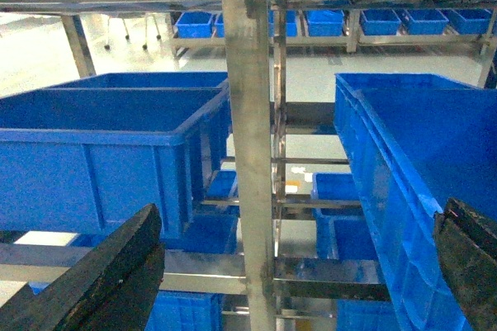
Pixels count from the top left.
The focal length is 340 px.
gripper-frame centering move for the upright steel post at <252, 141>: left by 3 cm / down by 10 cm
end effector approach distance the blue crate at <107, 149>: 31 cm
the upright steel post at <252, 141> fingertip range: 23 cm
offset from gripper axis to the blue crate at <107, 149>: left by 23 cm / down by 17 cm
